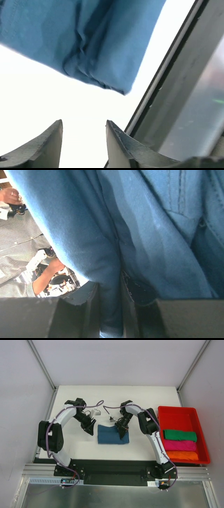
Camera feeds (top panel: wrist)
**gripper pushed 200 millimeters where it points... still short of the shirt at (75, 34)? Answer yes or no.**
No.

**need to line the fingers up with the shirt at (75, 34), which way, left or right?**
Left, I think.

